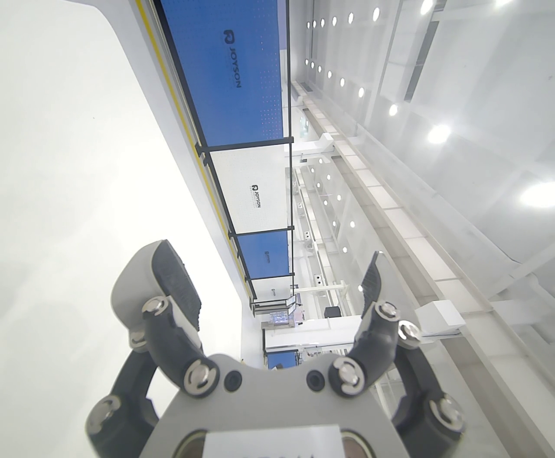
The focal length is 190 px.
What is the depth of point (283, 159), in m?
1.922
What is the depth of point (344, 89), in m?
5.331
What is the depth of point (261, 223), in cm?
239.9
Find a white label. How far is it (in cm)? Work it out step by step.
Pixel: (305, 441)
Edges: (205, 441), (341, 441)
Span in the image = 341 - 205 = 136 px
Real span: about 3.4 cm
Depth = focal length * real span / span in the image = 190 * 3.4 / 136 = 4.8 cm
